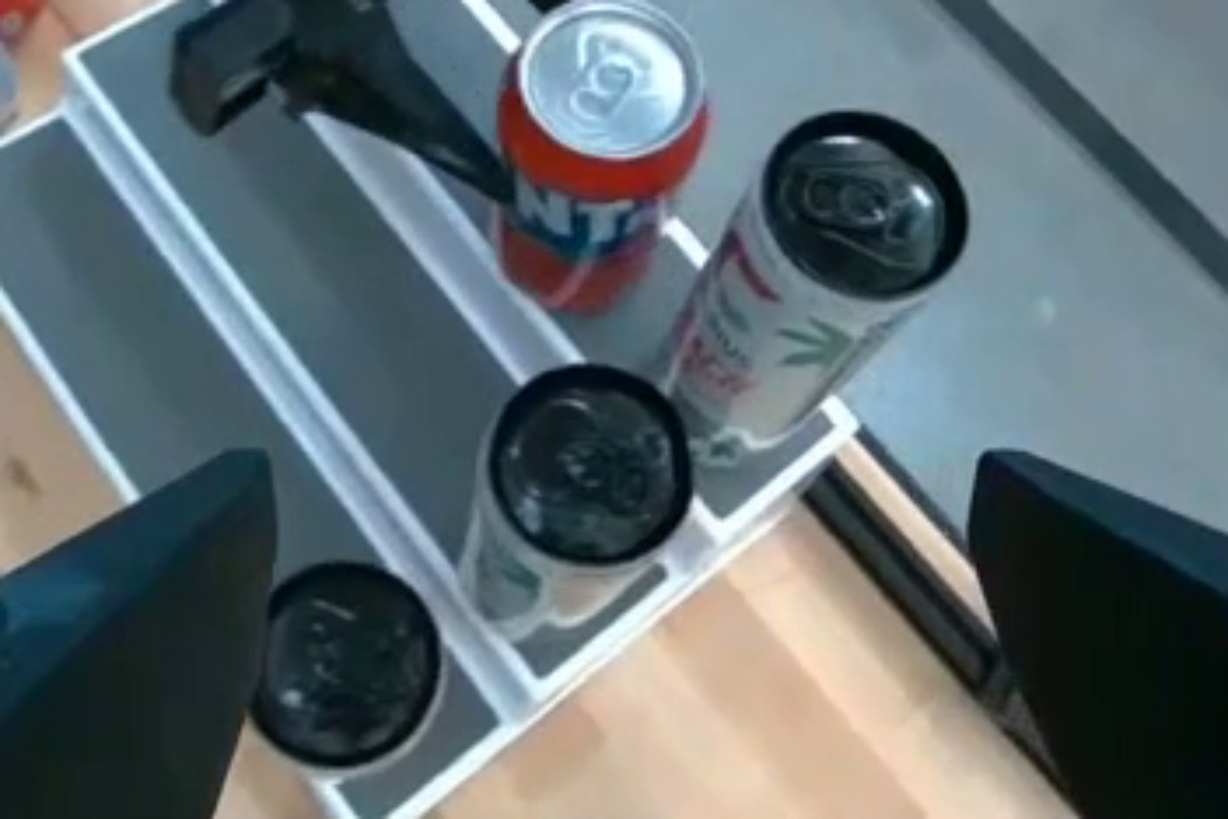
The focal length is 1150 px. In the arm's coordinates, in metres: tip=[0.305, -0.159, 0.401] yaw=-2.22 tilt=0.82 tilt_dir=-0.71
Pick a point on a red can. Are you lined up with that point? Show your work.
Red can: at (603, 96)
Spot straight below the gripper: (507, 795)
Error right in the picture ≈ 0.016 m
Error up in the picture ≈ 0.174 m
Picture right, in the arm's axes = (cos(yaw), sin(yaw)) = (cos(-2.22), sin(-2.22)) = (-0.605, -0.797)
Picture up, in the arm's axes = (-sin(yaw), cos(yaw)) = (0.797, -0.605)
Move = error right · picture right + error up · picture up = 0.016 · (-0.605, -0.797) + 0.174 · (0.797, -0.605) = (0.129, -0.118) m
Target = tip + move = (0.305, -0.159) + (0.129, -0.118) = (0.434, -0.277) m
Length of the move = √(0.129² + (-0.118)²) = 0.175 m
Lined up (within 0.02 m)? 0.175 ≥ 0.02, so no
